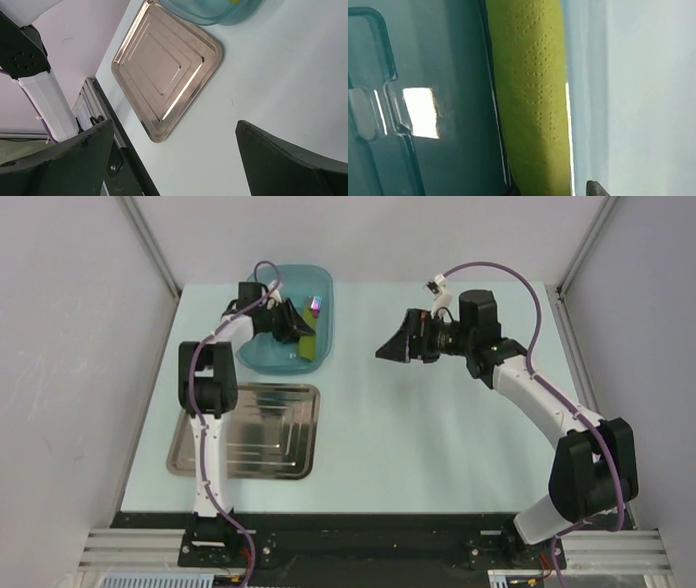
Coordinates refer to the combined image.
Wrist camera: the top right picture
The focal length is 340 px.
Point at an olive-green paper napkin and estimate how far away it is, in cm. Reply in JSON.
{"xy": [528, 68], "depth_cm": 10.6}
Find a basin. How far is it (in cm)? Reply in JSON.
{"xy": [382, 154], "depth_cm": 10.3}
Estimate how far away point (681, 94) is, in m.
0.26
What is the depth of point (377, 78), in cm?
9.8
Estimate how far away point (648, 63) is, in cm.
21.7
